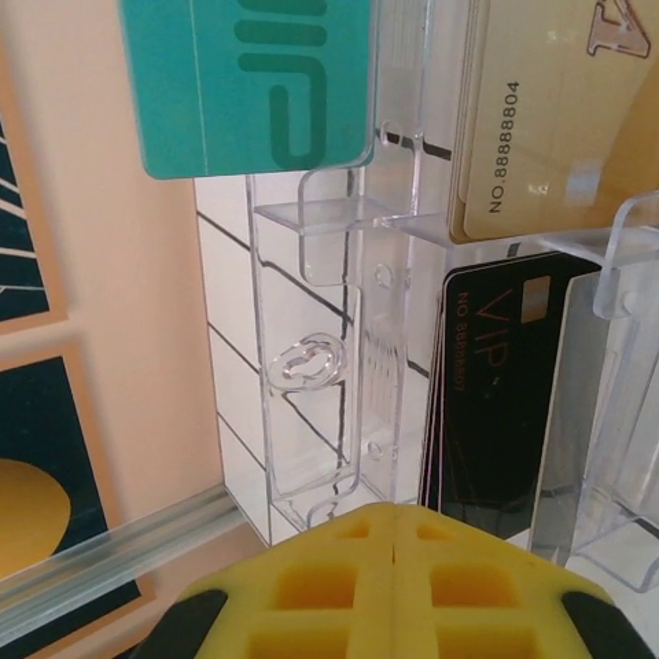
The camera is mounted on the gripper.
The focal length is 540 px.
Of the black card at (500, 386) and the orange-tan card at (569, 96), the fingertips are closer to the black card.
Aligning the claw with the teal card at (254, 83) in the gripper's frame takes 3.0cm to the left and 6.9cm up.
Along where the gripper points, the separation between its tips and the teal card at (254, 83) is 6.0cm.
